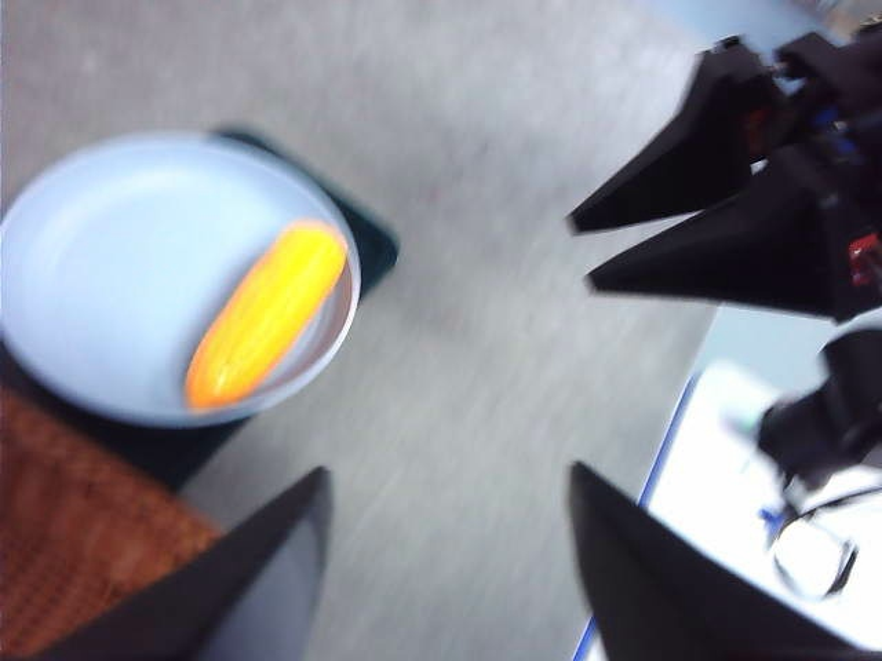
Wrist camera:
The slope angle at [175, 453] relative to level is 1 degree.
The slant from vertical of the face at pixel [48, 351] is 52 degrees.
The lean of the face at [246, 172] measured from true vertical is 38 degrees.
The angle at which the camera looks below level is 56 degrees.
